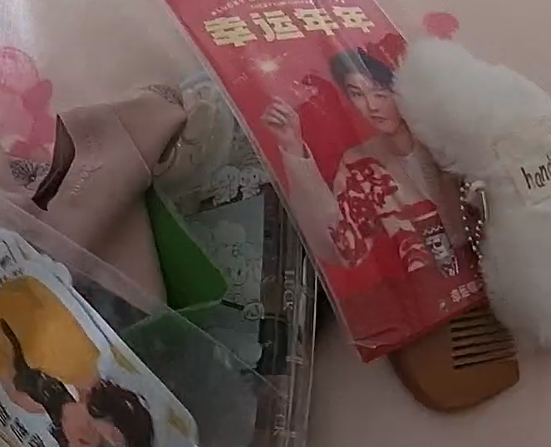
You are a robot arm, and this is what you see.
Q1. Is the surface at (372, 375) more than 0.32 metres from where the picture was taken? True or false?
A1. False

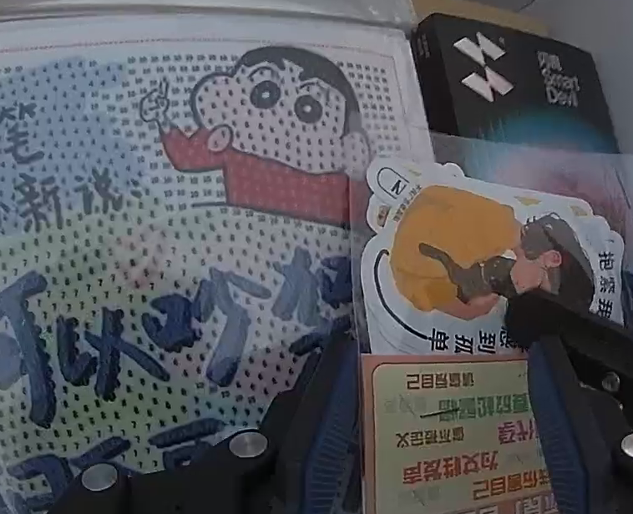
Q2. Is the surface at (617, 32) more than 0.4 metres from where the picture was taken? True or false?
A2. False

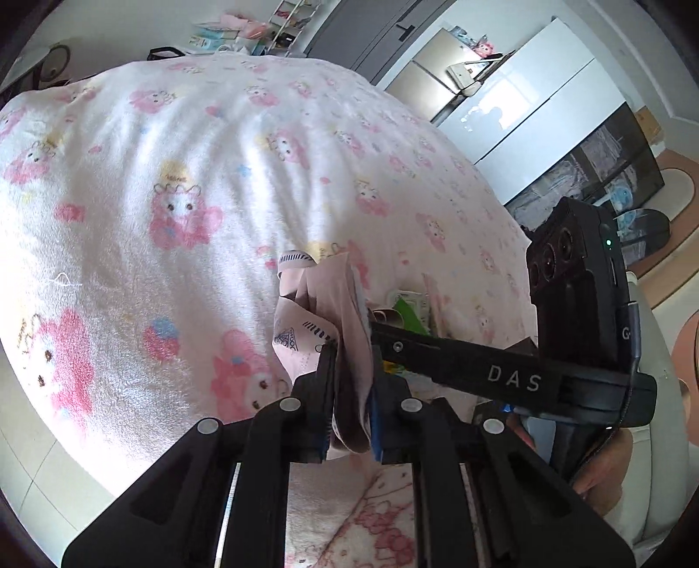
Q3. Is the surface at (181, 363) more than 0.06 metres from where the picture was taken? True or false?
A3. True

